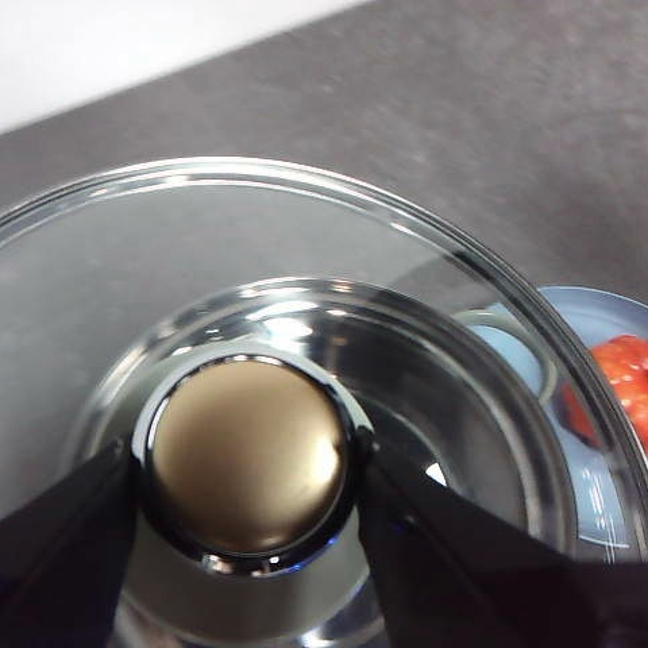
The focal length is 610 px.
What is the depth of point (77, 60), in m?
0.665
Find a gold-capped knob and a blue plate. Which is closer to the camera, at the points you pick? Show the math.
Gold-capped knob: pixel (250, 435), depth ≈ 11.2 cm
Blue plate: pixel (601, 316), depth ≈ 49.8 cm
Comparison: 11.2 < 49.8
Answer: gold-capped knob
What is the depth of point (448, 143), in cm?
63.9
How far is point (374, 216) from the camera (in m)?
0.185
